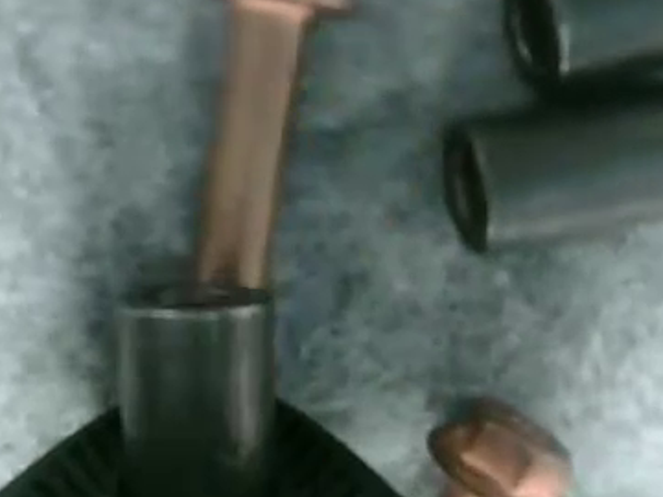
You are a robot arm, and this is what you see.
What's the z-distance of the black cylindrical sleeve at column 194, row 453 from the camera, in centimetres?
approximately 10.0 centimetres
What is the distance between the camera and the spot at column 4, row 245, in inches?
approximately 4.5 inches
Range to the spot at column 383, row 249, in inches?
approximately 4.7 inches
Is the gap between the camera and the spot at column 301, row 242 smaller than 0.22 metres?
yes
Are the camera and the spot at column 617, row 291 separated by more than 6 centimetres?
yes
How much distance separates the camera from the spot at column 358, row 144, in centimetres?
approximately 11.6 centimetres
